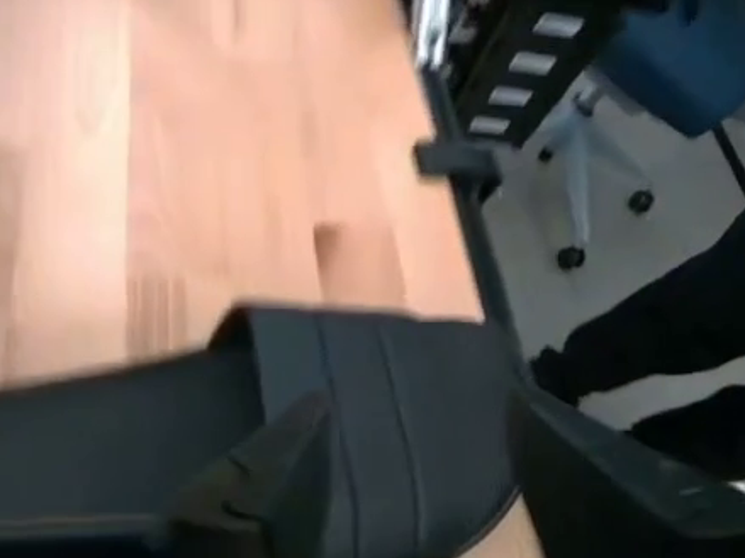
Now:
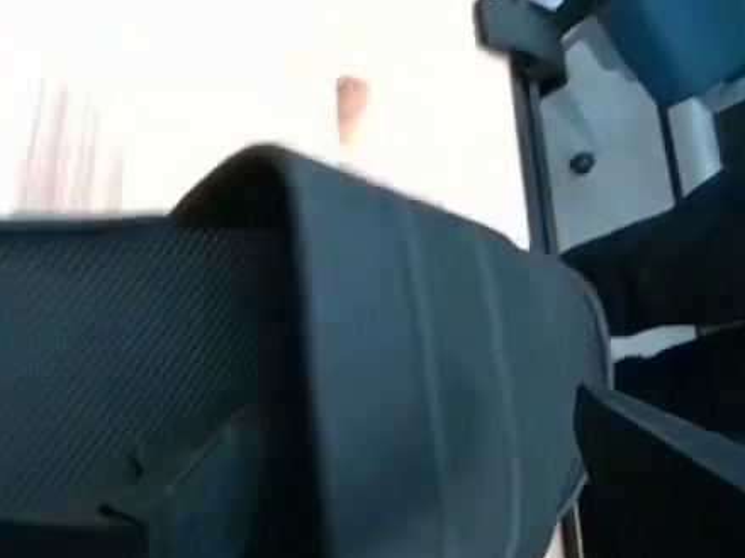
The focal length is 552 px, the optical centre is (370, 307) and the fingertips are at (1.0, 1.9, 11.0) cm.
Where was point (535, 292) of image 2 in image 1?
[438, 348]
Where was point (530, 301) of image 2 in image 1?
[432, 354]
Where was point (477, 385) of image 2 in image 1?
[382, 432]
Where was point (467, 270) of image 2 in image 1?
[373, 350]
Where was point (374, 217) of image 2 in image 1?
[305, 334]
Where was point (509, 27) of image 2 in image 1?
[446, 158]
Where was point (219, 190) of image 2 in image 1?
[221, 327]
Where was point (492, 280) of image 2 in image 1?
[392, 350]
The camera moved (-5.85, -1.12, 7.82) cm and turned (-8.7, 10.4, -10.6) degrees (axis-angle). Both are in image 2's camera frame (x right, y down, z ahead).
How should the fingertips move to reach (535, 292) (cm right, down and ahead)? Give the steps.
Same point in image 1: (438, 348)
Lens distortion: small
Without the rotation = (438, 348) rotated by (8.7, -10.4, 10.6) degrees = (337, 267)
Shift in x = 337 - 535 = -198 px
Pixels from centre = 337 - 370 = -33 px
Depth = (focal length * move right - pixels from centre * move ahead) / shift = (552 * (-5.85) - (-33) * 7.82) / (-198) = (-3229.2 - (-258.06)) / (-198) = -2971.14 / (-198) = 15.0 cm
Right of the camera = (x - centre x) * depth / focal length = (535 - 370) * 15.0 / 552 = 4.5 cm
Down from the camera = (y - centre y) * depth / focal length = (292 - 307) * 15.0 / 552 = -0.4 cm
Offset = (right, down, depth) - fingertips = (4.5, -0.4, 15.0) - (1.0, 1.9, 11.0) = (3.5, -2.3, 4.0) cm
Between the fingers? no
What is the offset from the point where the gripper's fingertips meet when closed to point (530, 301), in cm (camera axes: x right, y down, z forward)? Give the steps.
Same point in image 1: (432, 354)
Lens distortion: small
Without the rotation = (432, 354) rotated by (8.7, -10.4, 10.6) degrees = (330, 272)
Shift in x = 330 - 530 = -200 px
Pixels from centre = 330 - 370 = -40 px
Depth = (focal length * move right - pixels from centre * move ahead) / shift = (552 * (-5.85) - (-40) * 7.82) / (-200) = (-3229.2 - (-312.8)) / (-200) = -2916.4 / (-200) = 14.6 cm
Right of the camera = (x - centre x) * depth / focal length = (530 - 370) * 14.6 / 552 = 4.2 cm
Down from the camera = (y - centre y) * depth / focal length = (301 - 307) * 14.6 / 552 = -0.2 cm
Offset = (right, down, depth) - fingertips = (4.2, -0.2, 14.6) - (1.0, 1.9, 11.0) = (3.2, -2.1, 3.6) cm
Between the fingers? no
